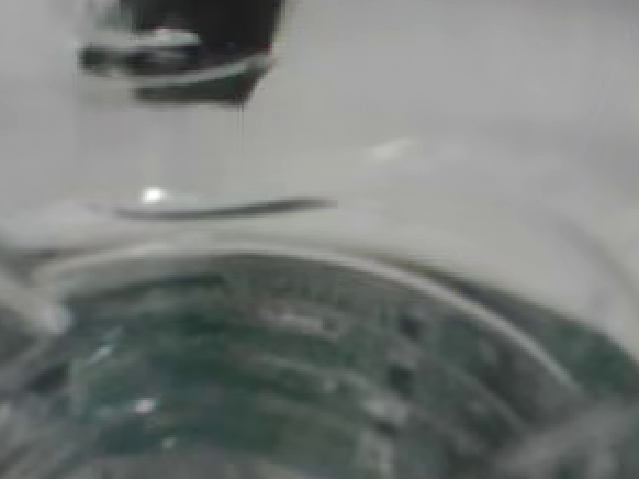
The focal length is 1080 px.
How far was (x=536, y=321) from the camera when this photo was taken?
280 millimetres

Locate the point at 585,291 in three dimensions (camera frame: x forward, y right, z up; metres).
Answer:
(0.301, 0.071, -0.014)

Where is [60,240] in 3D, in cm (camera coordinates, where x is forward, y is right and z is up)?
(28.9, -7.1, 0.0)

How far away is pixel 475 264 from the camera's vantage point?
0.999 ft

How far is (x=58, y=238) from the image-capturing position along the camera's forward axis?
0.290 meters

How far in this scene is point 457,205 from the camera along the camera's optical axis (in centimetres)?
34.3

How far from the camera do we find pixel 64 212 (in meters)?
0.308

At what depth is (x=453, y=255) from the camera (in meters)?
0.309

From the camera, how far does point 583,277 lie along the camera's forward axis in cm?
30.8

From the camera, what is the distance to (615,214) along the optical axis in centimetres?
35.2

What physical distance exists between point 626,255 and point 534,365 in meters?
0.080

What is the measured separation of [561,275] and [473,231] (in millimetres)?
31

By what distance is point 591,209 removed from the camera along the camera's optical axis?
0.353 m

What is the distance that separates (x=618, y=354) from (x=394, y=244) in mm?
68

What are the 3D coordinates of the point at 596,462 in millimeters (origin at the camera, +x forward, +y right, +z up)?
(229, 56, -46)
